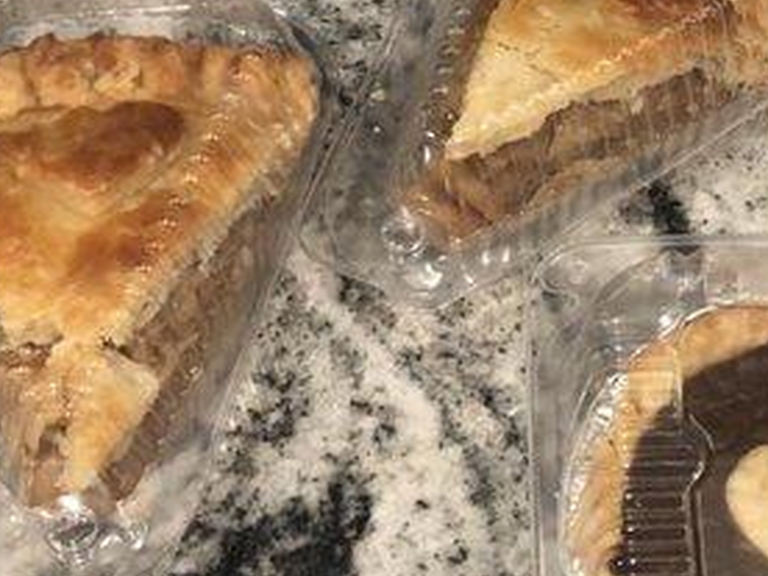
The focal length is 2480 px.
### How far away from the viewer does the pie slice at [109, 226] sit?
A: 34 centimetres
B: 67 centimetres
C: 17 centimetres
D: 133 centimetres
B

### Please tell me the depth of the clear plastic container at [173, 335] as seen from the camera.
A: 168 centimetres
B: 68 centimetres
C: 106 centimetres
B

